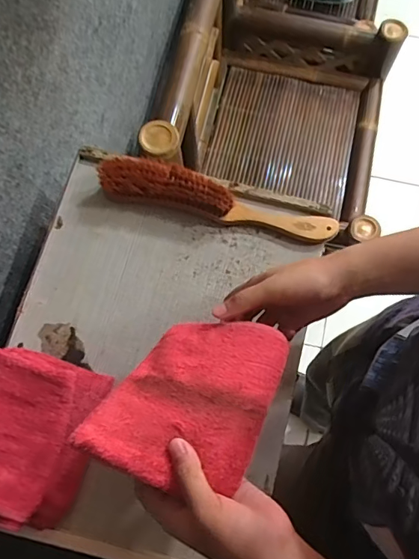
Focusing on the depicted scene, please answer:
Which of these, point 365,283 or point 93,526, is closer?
point 365,283

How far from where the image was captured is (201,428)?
330mm

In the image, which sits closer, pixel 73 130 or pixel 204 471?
pixel 204 471

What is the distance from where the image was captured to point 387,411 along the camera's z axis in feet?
1.117

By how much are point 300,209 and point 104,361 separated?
0.267m

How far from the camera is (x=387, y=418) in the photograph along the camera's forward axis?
1.107 ft

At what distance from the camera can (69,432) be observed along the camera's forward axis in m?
0.436

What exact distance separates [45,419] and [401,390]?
311 mm

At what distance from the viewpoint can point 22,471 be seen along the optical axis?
419mm

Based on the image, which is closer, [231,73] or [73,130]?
[73,130]

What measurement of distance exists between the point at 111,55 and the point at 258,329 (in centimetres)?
50.9

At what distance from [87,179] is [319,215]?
0.265 m

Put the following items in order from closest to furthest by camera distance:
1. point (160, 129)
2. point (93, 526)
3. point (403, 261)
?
point (403, 261), point (93, 526), point (160, 129)

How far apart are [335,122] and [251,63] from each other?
0.269m

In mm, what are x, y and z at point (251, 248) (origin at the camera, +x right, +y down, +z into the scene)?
(48, -35, 505)

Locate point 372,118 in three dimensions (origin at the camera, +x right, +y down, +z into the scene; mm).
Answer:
(410, -403, 1122)

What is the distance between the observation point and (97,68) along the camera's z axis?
647 mm

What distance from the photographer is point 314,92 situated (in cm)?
122.5

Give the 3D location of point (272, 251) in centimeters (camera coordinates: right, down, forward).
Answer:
(7.1, -3.2, 50.4)

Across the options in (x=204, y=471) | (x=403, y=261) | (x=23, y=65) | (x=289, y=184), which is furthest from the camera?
(x=289, y=184)

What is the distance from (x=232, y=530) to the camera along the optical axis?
29.8cm

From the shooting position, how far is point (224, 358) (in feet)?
1.196

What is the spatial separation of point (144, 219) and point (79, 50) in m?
0.251
